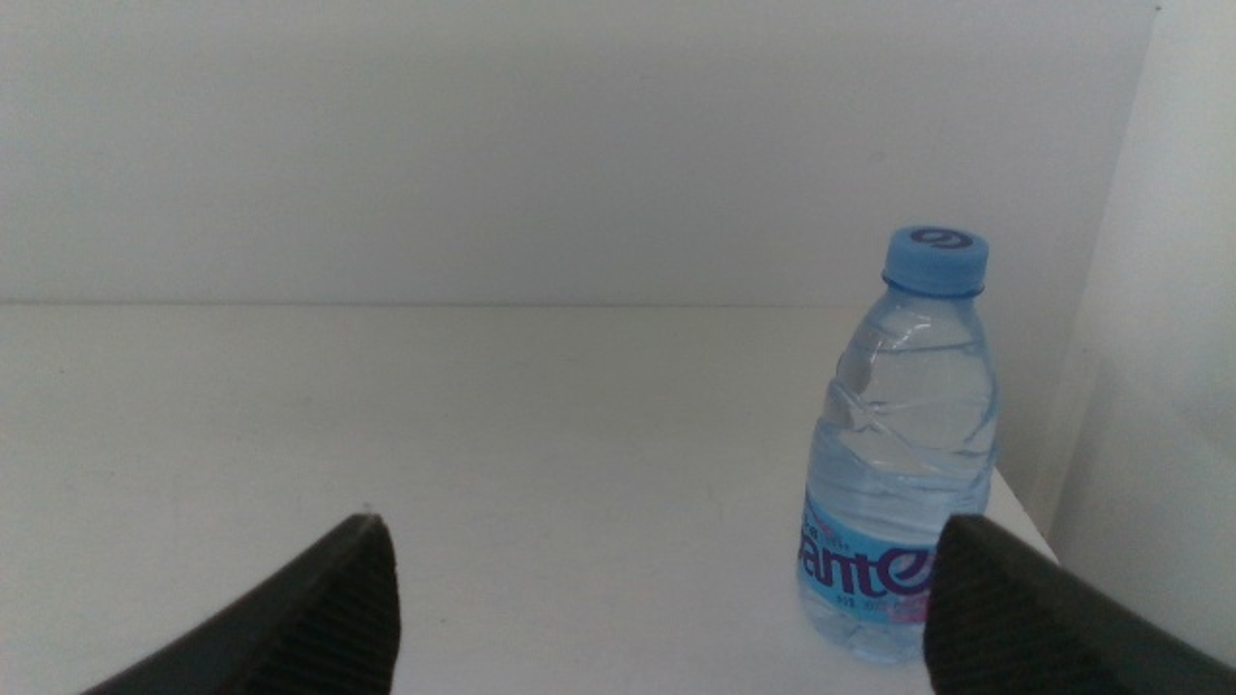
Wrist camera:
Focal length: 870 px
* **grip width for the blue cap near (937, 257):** 3.0 cm.
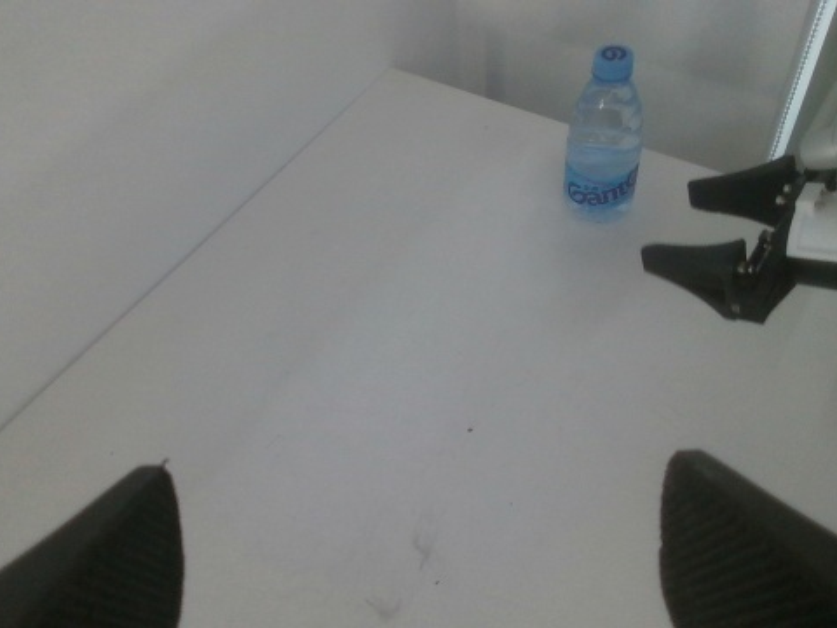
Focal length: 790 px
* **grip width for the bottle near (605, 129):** 5.9 cm.
